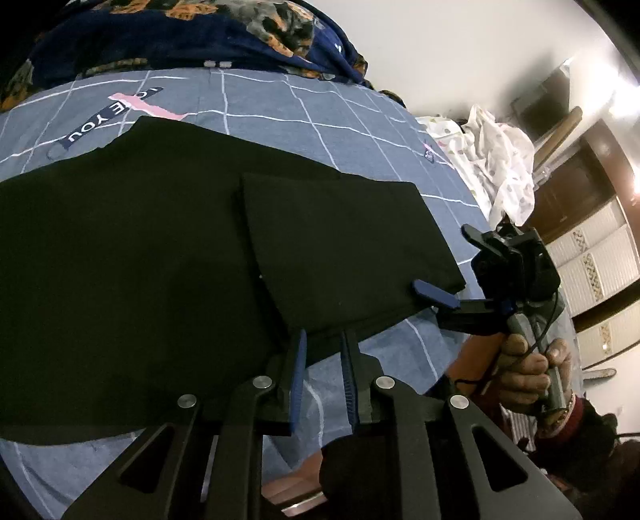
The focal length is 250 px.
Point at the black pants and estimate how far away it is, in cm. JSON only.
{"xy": [159, 256], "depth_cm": 12.7}
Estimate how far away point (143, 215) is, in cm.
12.9
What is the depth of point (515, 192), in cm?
74.9
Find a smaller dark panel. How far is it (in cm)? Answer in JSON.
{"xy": [340, 248], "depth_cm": 20.7}
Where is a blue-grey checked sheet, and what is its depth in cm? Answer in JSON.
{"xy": [279, 104], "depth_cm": 28.8}
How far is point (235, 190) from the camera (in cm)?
17.7
